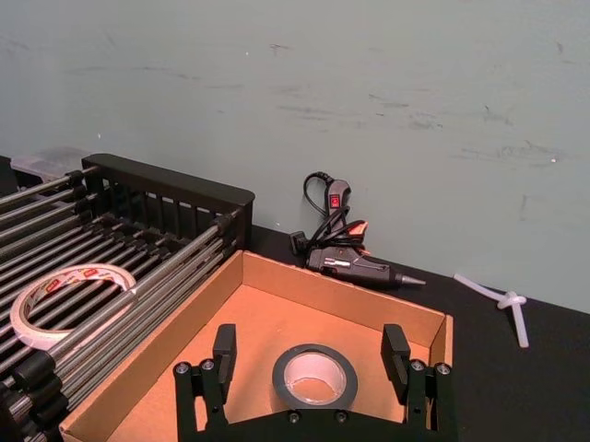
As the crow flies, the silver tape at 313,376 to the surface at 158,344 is 0.118m.
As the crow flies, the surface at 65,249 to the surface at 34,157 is 0.197m.
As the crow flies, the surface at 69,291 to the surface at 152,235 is 0.106m.
